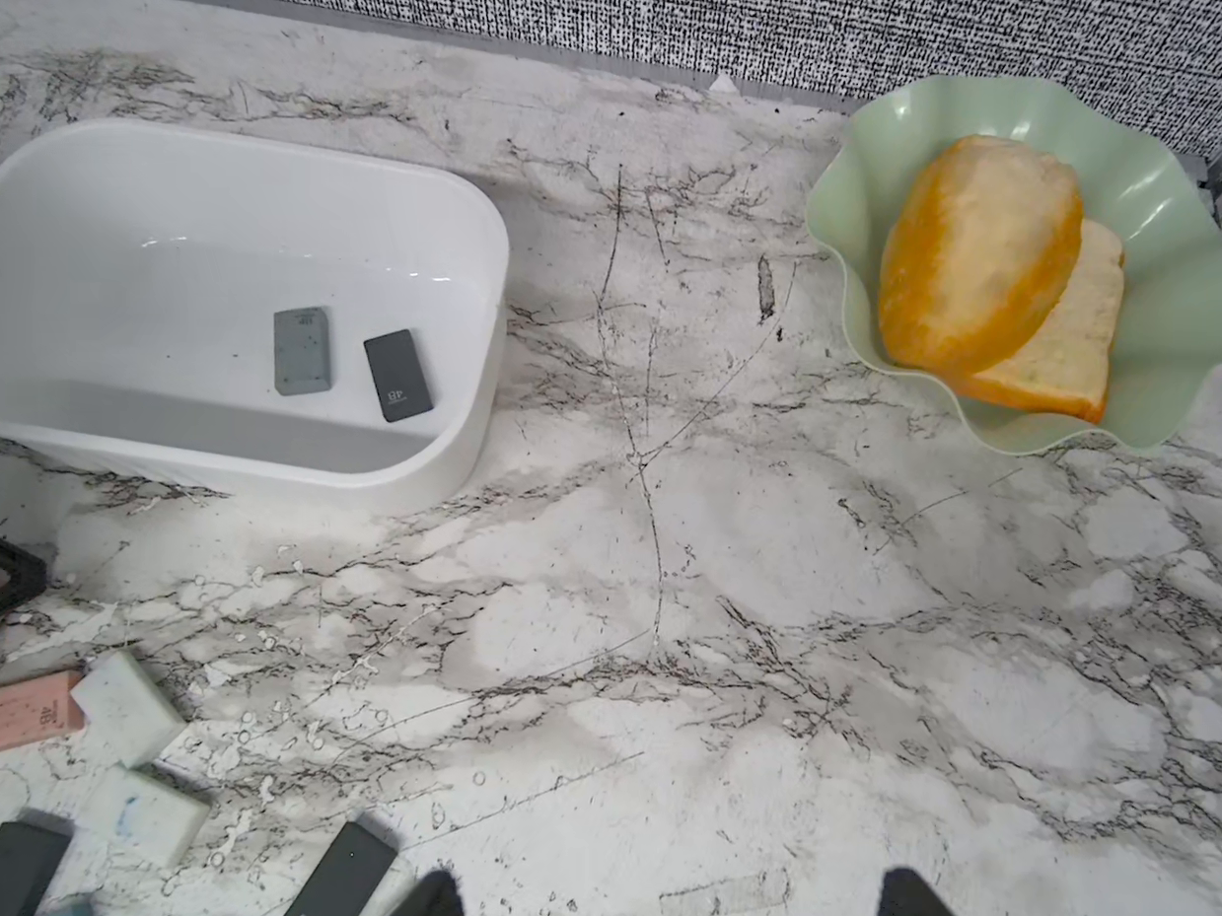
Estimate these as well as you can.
Picture this frame reflected across its vertical center line. On which side of the pale matte rectangular eraser seen at (132, 716), left or right, does the black eraser seen at (323, 913) land?

left

If a caption for this image read 'the black eraser seen at (323, 913) is on the right, the pale matte rectangular eraser seen at (132, 716) is on the left', would the caption contain an error?

no

Treating the picture as a map oriented with north at the top, which is further south: the pale matte rectangular eraser seen at (132, 716) or the black eraser seen at (323, 913)?

the black eraser

If this photo were placed immediately to the right of another photo, would the green dish seen at (1178, 325) be closer to the join than to this photo's outer edge?

no

